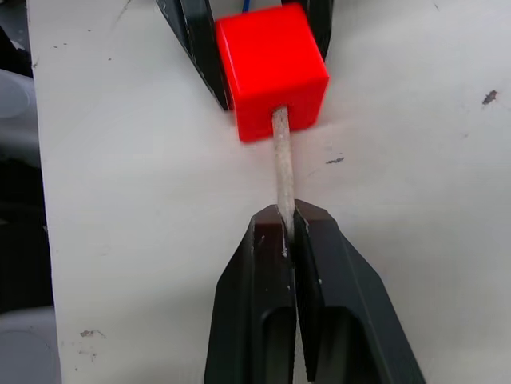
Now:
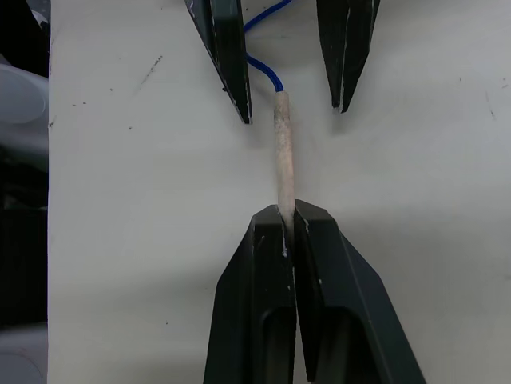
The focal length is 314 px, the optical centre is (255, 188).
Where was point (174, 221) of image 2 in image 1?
[166, 133]
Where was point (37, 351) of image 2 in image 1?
[47, 329]
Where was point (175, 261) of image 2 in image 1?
[170, 166]
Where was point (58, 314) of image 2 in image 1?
[64, 227]
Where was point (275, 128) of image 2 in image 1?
hidden
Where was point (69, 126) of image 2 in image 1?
[58, 68]
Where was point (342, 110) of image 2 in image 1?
moved
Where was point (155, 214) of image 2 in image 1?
[147, 129]
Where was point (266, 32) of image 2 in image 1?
out of view
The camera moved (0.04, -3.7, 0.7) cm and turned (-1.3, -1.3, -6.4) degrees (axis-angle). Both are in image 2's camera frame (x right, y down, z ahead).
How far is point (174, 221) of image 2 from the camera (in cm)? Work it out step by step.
Same point in image 1: (166, 133)
Lens distortion: small
Without the rotation = (166, 133) rotated by (1.3, 1.3, 6.4) degrees = (180, 117)
Shift in y = 117 - 221 = -104 px
Pixels from centre = 117 - 188 = -71 px
Depth = (focal length × move down - pixels from centre × move ahead) / shift = (314 × (-3.7) - (-71) × 0.7) / (-104) = (-1161.8 - (-49.7)) / (-104) = -1112.1 / (-104) = 10.7 cm
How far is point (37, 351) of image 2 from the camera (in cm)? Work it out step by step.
Same point in image 1: (47, 329)
Lens distortion: small
Without the rotation = (47, 329) rotated by (1.3, 1.3, 6.4) degrees = (45, 296)
Shift in y = 296 - 351 = -55 px
Pixels from centre = 296 - 188 = 108 px
Depth = (focal length × move down - pixels from centre × move ahead) / shift = (314 × (-3.7) - 108 × 0.7) / (-55) = (-1161.8 - 75.6) / (-55) = -1237.4 / (-55) = 22.5 cm
